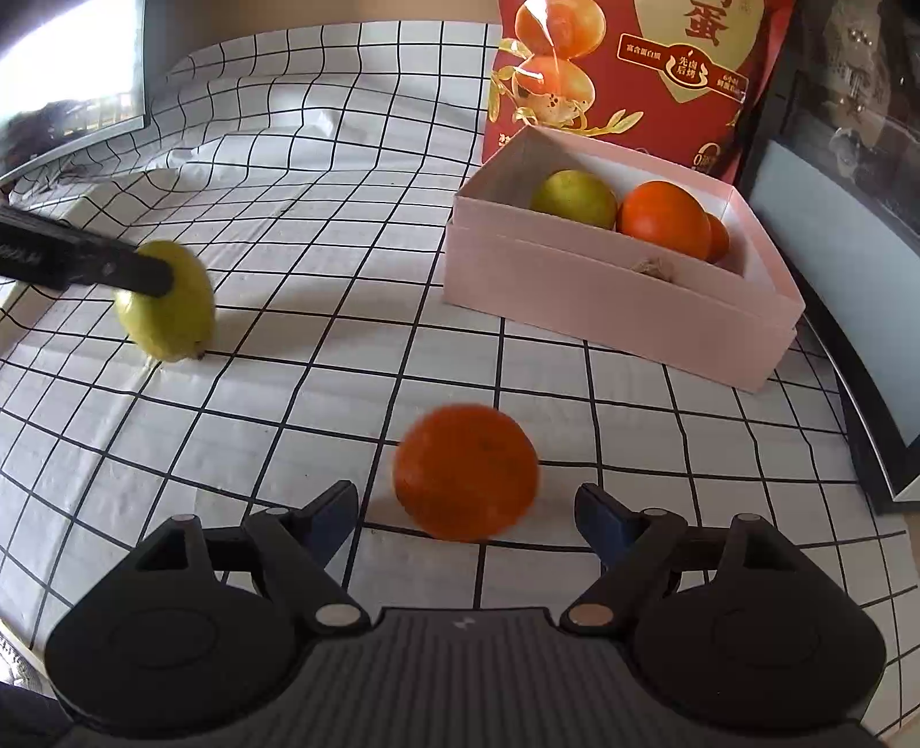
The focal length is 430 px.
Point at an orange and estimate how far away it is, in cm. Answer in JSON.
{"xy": [464, 466], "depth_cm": 12.3}
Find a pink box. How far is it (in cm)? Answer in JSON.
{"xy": [723, 323], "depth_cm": 19.5}
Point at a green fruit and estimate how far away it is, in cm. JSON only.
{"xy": [173, 325], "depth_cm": 17.7}
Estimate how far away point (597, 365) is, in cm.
22.3
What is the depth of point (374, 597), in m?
0.138
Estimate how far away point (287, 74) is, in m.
0.375
